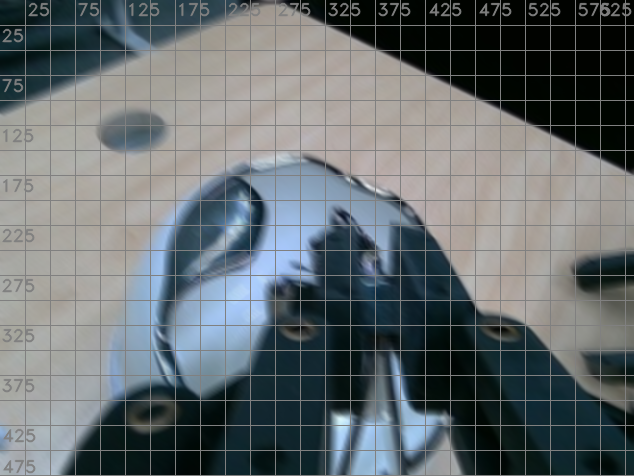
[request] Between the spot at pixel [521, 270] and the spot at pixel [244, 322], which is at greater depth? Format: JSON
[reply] {"answer": "spot at pixel [521, 270]"}
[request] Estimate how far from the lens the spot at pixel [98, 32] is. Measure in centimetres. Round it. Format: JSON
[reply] {"answer_cm": 166}
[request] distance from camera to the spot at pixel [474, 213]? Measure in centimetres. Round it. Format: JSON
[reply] {"answer_cm": 31}
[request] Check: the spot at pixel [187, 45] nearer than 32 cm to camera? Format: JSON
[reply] {"answer": false}
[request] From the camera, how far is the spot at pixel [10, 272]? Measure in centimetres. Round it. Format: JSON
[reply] {"answer_cm": 26}
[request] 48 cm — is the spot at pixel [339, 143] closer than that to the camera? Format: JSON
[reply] {"answer": true}
